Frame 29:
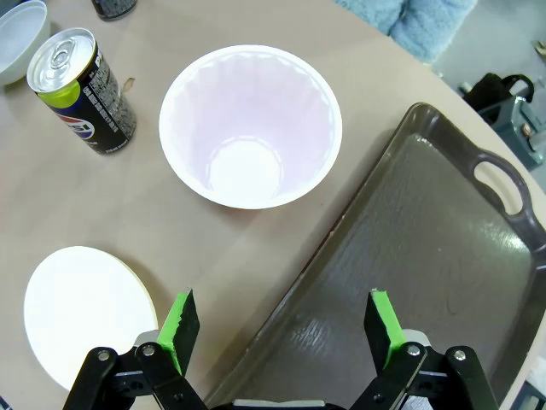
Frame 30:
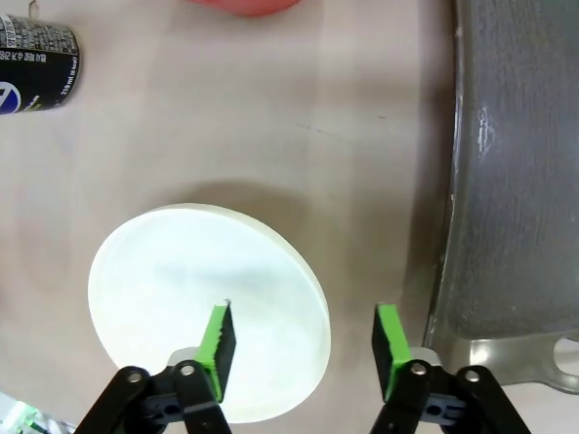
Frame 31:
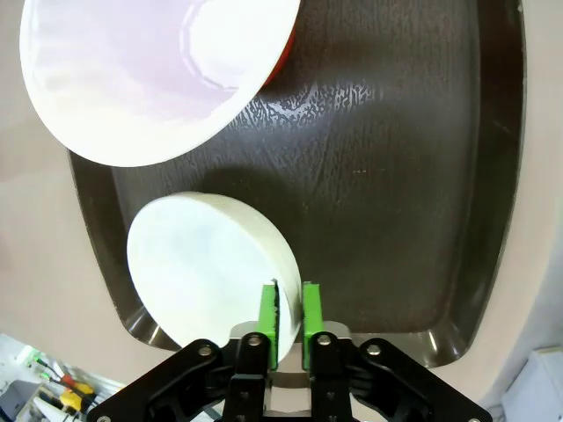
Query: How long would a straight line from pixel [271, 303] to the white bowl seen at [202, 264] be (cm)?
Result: About 6.0 cm.
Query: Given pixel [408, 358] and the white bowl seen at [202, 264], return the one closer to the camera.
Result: Pixel [408, 358].
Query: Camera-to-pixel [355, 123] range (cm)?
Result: About 17.4 cm.
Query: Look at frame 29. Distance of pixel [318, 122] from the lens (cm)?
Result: About 17.7 cm.
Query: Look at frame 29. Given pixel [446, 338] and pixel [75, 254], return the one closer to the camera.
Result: Pixel [75, 254].
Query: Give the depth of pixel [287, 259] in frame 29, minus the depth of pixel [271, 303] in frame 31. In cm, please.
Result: 12.7 cm.
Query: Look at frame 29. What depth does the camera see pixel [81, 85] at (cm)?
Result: About 15.0 cm.
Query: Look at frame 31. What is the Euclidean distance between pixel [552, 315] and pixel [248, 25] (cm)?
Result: About 187.4 cm.
